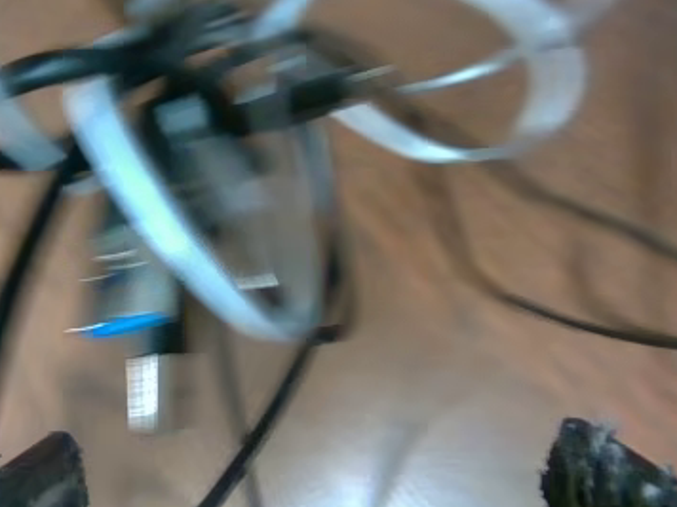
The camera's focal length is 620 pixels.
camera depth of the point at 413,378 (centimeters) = 32.9
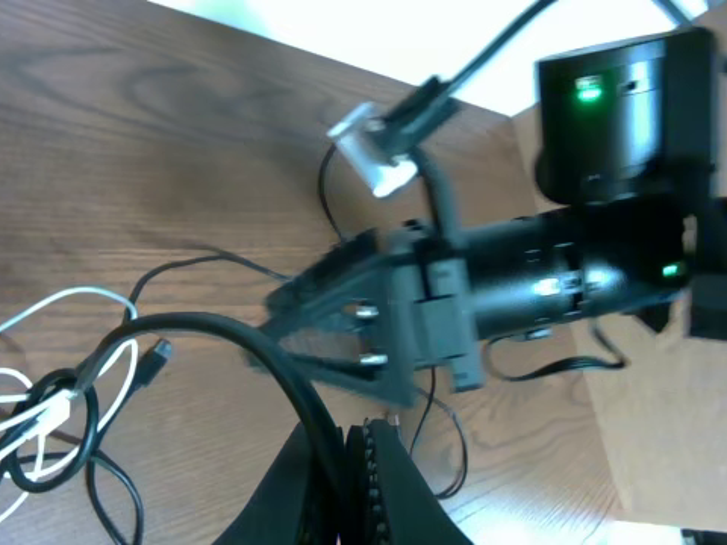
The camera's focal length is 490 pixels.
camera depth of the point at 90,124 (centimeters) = 41.1
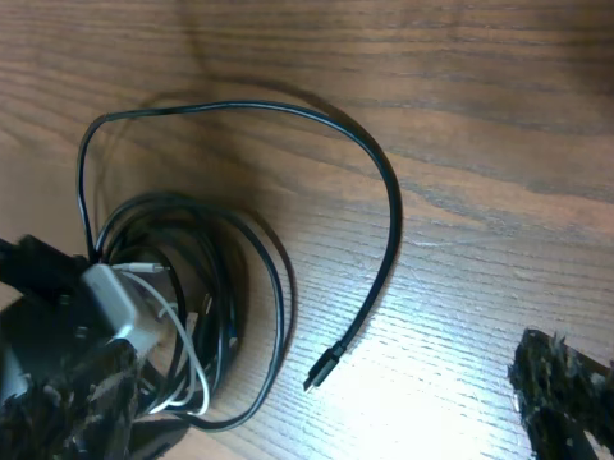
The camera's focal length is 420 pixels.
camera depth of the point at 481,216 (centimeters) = 19.2
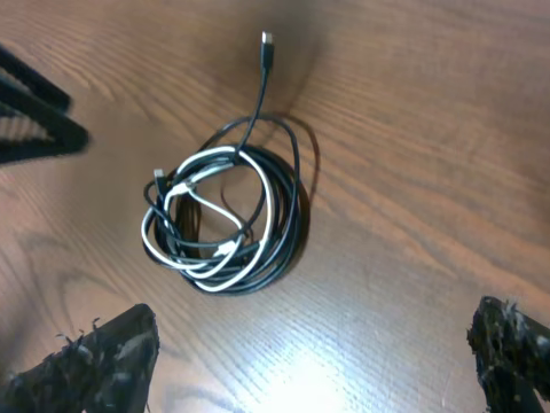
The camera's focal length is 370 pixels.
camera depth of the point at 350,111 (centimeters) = 33.0
